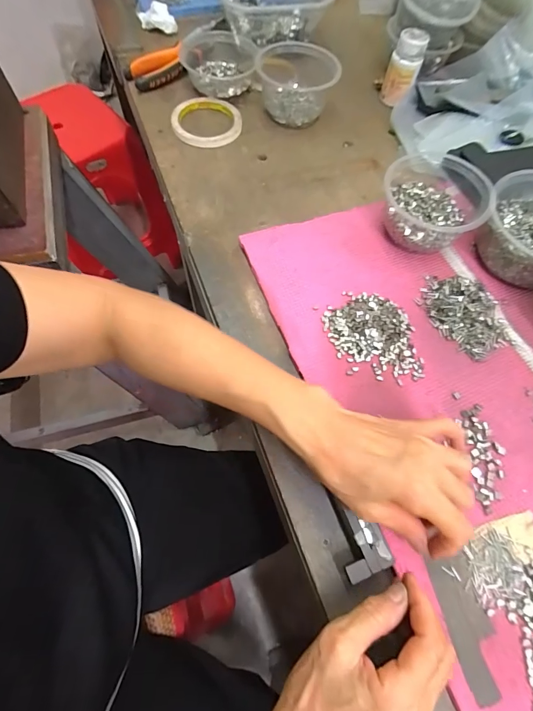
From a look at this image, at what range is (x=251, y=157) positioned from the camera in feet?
1.605

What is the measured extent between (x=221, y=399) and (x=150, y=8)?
67.2cm

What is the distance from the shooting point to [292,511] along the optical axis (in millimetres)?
316

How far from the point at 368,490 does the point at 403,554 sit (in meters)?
0.094

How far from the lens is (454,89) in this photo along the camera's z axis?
529mm

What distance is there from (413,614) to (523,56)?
75.2 centimetres

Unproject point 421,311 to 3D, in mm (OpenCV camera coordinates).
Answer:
(169, -48, 396)

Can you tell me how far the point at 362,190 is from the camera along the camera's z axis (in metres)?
0.482

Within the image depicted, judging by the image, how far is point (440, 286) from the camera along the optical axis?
15.96 inches

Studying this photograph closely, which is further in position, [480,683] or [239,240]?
[239,240]

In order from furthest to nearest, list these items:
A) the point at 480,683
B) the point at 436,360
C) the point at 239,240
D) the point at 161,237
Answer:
the point at 161,237 > the point at 239,240 > the point at 436,360 > the point at 480,683

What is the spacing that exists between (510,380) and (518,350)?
3.9 centimetres

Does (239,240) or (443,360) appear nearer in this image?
(443,360)

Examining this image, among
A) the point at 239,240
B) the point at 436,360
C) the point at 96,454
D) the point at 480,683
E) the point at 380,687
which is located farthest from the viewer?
the point at 96,454

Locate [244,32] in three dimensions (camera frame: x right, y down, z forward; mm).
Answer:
(-35, -511, 574)

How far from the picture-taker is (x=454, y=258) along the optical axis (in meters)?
0.426

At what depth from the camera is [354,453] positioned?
0.820 feet

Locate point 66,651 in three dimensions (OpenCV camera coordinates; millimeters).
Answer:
(-151, 222, 273)

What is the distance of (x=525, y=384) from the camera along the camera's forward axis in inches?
14.36

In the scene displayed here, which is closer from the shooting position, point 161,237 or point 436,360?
point 436,360

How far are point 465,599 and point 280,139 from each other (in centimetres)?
56.5

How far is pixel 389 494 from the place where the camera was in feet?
0.798

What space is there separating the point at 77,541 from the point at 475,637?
1.048 ft
